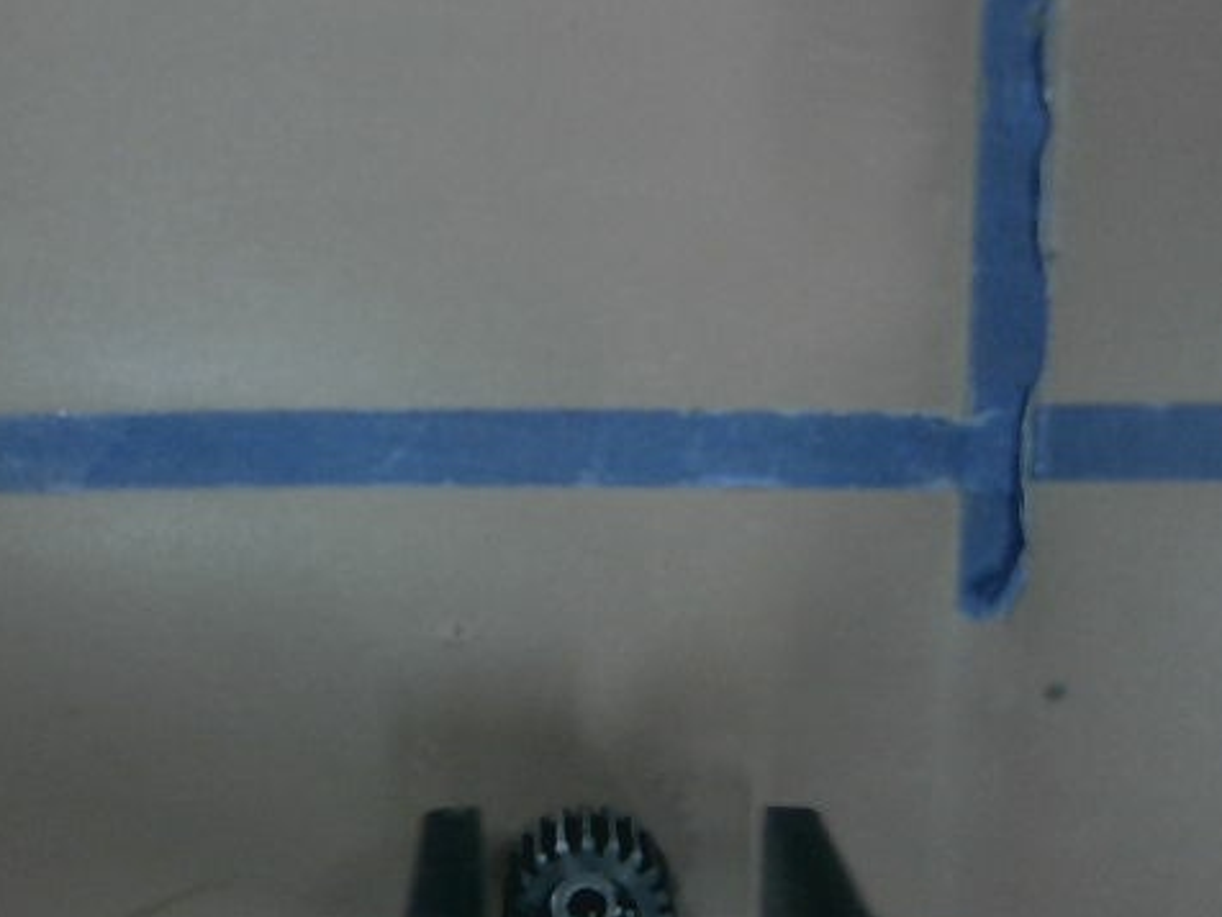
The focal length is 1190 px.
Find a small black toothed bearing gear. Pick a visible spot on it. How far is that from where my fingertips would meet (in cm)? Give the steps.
Where the fingertips would meet: pixel (620, 878), depth ≈ 16.0 cm
Small black toothed bearing gear: pixel (586, 884), depth ≈ 15.4 cm
Forward = object depth - fingertip depth = 15.4 - 16.0 = -0.6 cm
Right of the fingertips ≈ -0.5 cm
Down from the fingertips ≈ -0.1 cm
Distance = √(forward² + right² + down²) = √((-0.6)² + (-0.5)² + (-0.1)²) = 0.8 cm
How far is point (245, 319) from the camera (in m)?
0.152
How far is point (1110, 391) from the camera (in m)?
0.152
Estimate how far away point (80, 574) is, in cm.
15.6
